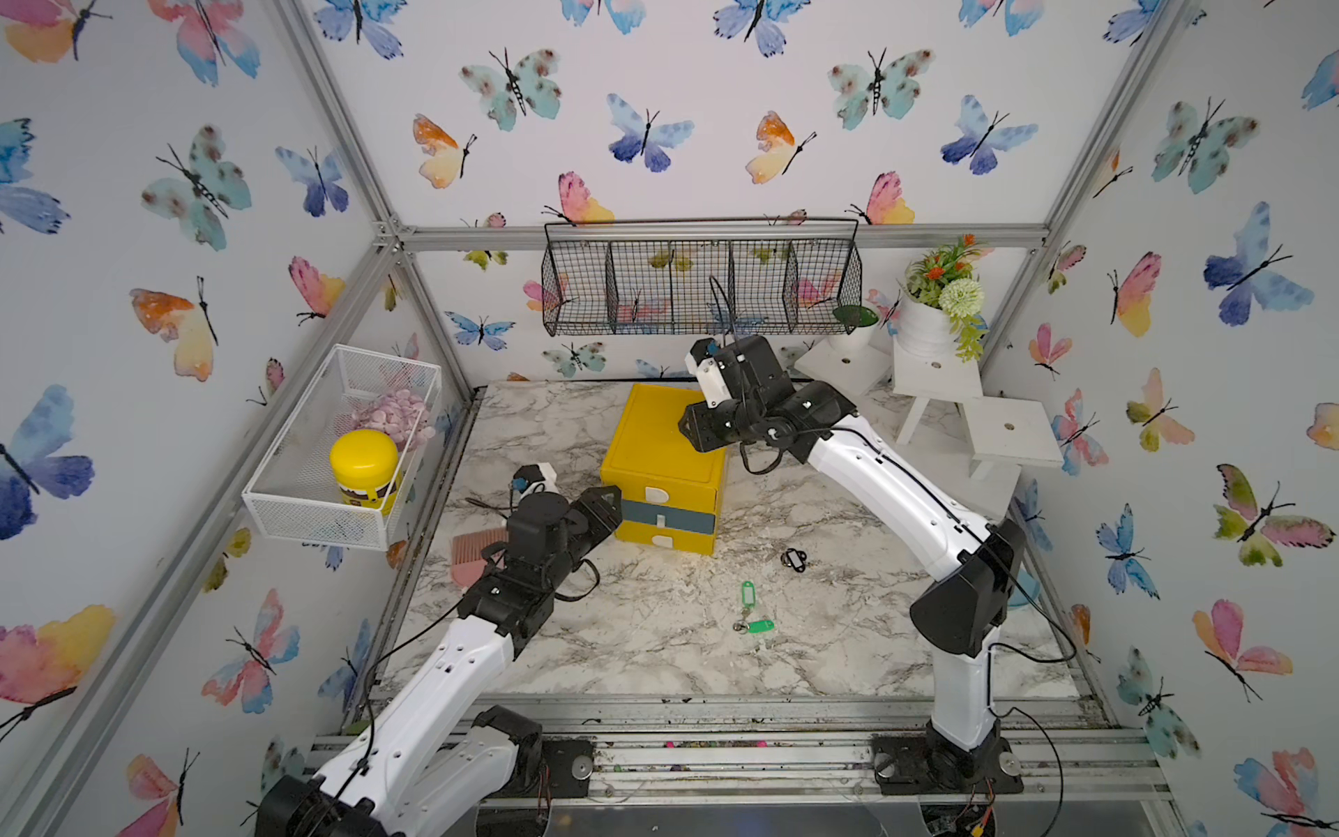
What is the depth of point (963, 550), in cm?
48.4
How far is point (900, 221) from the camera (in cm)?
96.9
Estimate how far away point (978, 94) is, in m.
0.81
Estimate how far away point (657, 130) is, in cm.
84.6
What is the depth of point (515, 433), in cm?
116.6
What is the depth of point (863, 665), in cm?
85.1
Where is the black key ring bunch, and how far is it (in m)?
(794, 558), 0.963 m
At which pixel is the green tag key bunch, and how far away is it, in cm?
(743, 626), 88.4 cm
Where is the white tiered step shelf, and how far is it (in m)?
(977, 447), 0.929 m
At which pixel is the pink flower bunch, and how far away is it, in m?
(399, 414), 0.701 m
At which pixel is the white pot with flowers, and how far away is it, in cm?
(942, 311), 86.3 cm
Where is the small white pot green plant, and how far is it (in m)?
(856, 322), 1.038 m
